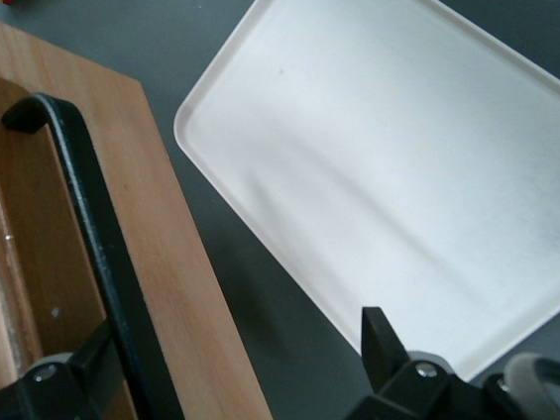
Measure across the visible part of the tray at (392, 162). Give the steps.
True span ≈ 27.8 cm
Edges: (311, 299), (495, 38)
Apparent span = √((495 − 311)² + (299 − 38)²) = 319 px
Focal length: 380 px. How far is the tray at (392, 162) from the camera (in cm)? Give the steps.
Depth = focal length × true span ÷ apparent span = 380 × 27.8 ÷ 319 = 33.1 cm
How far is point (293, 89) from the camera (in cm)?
38.5
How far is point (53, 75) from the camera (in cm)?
20.1
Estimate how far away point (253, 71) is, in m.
0.406
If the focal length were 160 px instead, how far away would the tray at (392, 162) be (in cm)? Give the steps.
Depth = focal length × true span ÷ apparent span = 160 × 27.8 ÷ 319 = 13.9 cm
